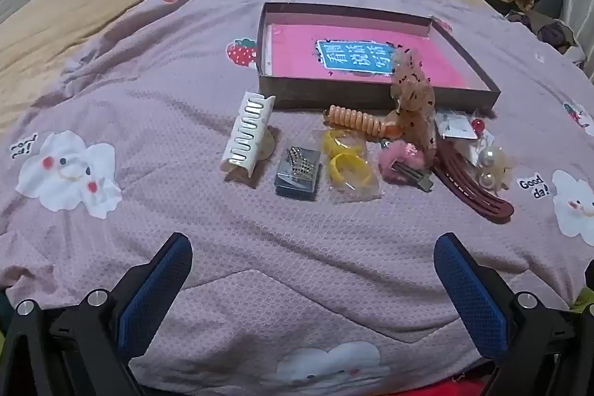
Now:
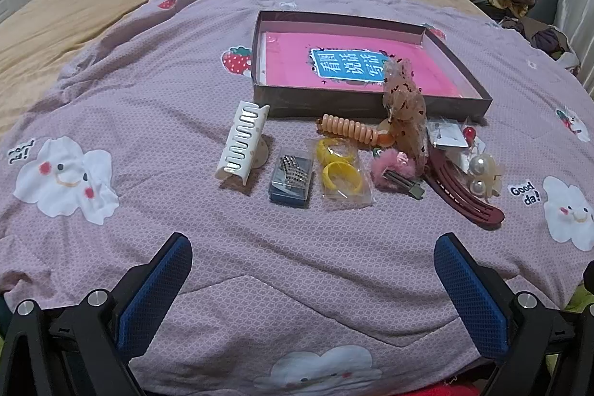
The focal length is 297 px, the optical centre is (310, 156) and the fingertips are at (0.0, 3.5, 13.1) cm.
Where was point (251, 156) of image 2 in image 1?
[257, 148]
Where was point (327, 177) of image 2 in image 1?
[334, 169]
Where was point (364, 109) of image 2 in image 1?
[371, 100]
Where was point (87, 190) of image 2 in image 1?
[89, 184]
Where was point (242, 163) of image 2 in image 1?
[248, 155]
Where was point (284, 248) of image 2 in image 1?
[291, 241]
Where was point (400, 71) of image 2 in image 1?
[408, 62]
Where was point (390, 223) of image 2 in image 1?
[399, 216]
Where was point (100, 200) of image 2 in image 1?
[103, 194]
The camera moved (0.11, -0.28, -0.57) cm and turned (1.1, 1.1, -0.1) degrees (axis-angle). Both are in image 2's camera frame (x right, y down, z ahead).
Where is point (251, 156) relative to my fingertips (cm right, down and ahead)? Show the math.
In image 1: (257, 148)
Lens distortion: small
Without the rotation = (257, 148) rotated by (-1.1, -1.1, 0.1) degrees = (251, 154)
Parallax in y = 154 - 156 = -2 px, too small to triangulate
Estimated depth ≈ 24.4 cm
Right of the camera = (x - centre x) × depth / focal length = (251 - 310) × 24.4 / 297 = -4.8 cm
Down from the camera = (y - centre y) × depth / focal length = (156 - 156) × 24.4 / 297 = 0.0 cm
Offset = (right, down, depth) - fingertips = (-4.8, 0.0, 24.4) - (0.0, 3.5, 13.1) = (-4.8, -3.5, 11.3) cm
Would closing now pinch that exact spot? no
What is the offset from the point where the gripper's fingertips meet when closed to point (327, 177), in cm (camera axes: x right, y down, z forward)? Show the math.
In image 1: (334, 169)
Lens distortion: small
Without the rotation = (334, 169) rotated by (-1.1, -1.1, 0.1) degrees = (328, 175)
Parallax in y = 175 - 177 = -2 px, too small to triangulate
Estimated depth ≈ 25.1 cm
Right of the camera = (x - centre x) × depth / focal length = (327 - 310) × 25.1 / 297 = 1.4 cm
Down from the camera = (y - centre y) × depth / focal length = (177 - 156) × 25.1 / 297 = 1.8 cm
Offset = (right, down, depth) - fingertips = (1.4, 1.8, 25.1) - (0.0, 3.5, 13.1) = (1.4, -1.7, 12.0) cm
Would closing now pinch that exact spot? no
